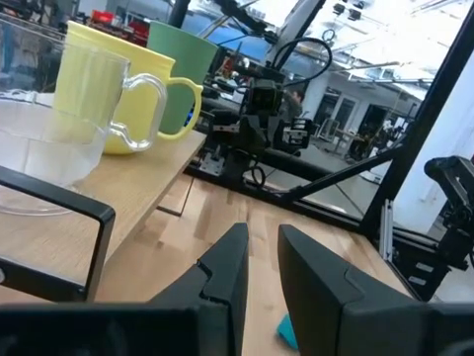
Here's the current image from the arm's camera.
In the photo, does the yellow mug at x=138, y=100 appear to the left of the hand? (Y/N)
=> Y
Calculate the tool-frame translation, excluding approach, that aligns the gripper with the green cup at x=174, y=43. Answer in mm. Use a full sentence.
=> To center the green cup at x=174, y=43 on the tool axis, the gripper moves 87 mm to the left and 82 mm up.
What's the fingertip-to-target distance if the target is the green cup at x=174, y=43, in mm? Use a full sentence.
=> Measured from the fingertips, the green cup at x=174, y=43 is 359 mm away.
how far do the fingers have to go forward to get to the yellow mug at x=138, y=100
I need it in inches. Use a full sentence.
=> For the fingertips to be even with the yellow mug at x=138, y=100, the arm must advance 6.9 in.
